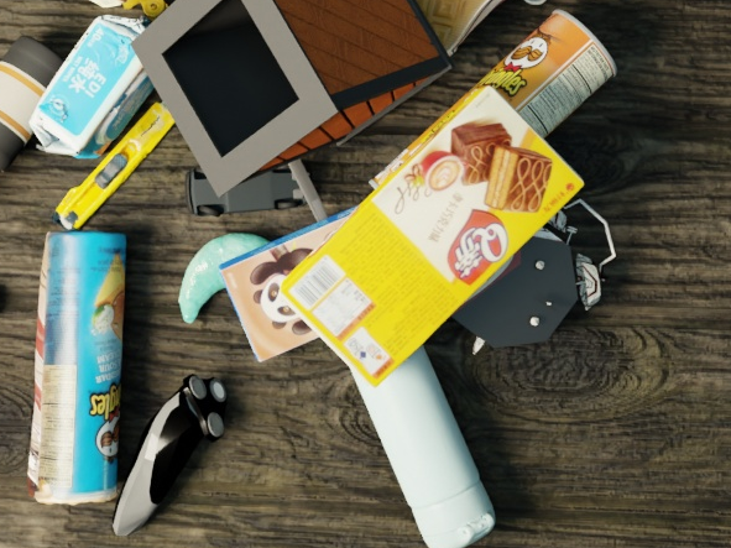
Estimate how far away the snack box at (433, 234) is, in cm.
89.7
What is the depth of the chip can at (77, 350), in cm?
98.2
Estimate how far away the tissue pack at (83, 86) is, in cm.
98.0
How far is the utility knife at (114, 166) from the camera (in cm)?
101.8
